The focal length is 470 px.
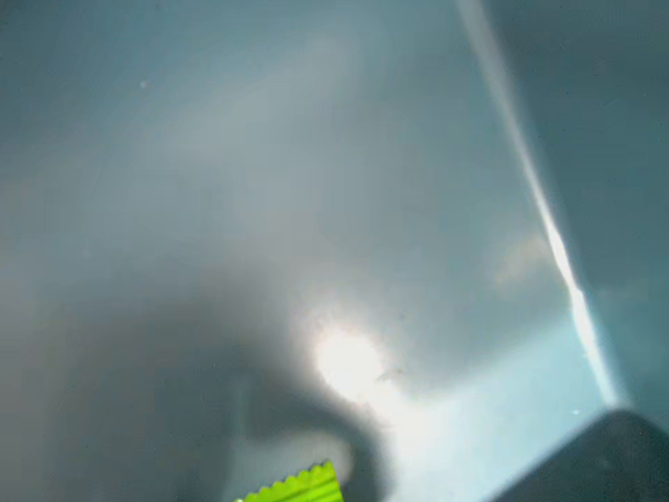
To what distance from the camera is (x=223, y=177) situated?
0.315ft

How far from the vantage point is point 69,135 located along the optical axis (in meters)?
0.08

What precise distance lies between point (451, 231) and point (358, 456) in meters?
0.06

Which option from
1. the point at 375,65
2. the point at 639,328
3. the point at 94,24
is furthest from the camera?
the point at 639,328

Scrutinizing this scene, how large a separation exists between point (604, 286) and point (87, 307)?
12.3 cm

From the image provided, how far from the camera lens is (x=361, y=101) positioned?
10.4cm

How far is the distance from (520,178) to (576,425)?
6.7 cm

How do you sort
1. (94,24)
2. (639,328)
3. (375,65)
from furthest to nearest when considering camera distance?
(639,328) → (375,65) → (94,24)

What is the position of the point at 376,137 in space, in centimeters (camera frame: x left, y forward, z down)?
(-0.9, 10.7, -2.4)

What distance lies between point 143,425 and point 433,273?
74mm

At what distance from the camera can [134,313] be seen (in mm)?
94

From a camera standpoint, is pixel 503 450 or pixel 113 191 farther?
pixel 503 450

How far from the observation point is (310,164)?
0.336ft

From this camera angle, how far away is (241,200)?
0.322 ft

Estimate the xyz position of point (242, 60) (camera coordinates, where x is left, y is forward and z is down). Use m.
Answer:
(0.019, 0.094, -0.037)

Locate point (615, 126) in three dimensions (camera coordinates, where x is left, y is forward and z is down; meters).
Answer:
(-0.055, 0.104, -0.024)

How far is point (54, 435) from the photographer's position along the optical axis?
0.09m

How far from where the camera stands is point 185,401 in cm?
10.1

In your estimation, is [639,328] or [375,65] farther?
[639,328]

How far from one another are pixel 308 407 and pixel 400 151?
2.33 inches

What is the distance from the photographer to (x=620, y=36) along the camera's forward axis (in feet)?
0.31

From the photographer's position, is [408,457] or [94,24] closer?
[94,24]

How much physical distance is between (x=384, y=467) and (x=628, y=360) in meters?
0.07
